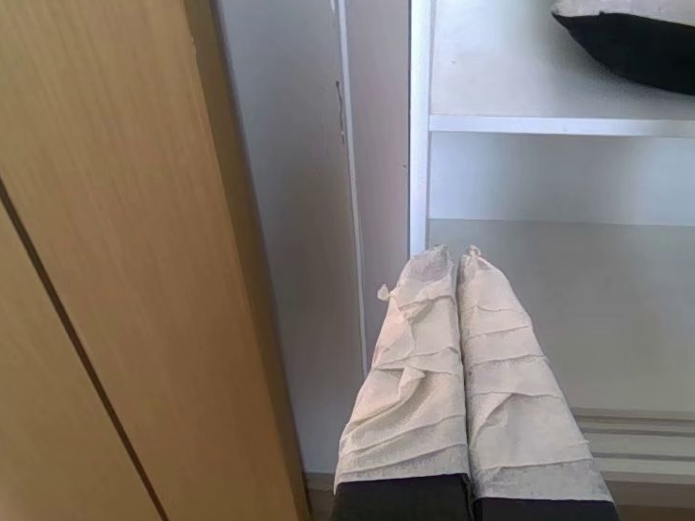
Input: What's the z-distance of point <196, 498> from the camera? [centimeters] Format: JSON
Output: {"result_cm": 70.1}
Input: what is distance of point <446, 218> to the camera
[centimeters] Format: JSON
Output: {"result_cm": 122.1}
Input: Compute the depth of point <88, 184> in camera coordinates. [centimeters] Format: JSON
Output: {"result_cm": 44.9}
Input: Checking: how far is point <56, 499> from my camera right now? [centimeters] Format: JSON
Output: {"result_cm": 72.9}
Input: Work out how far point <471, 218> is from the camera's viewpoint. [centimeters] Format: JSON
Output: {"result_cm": 121.8}
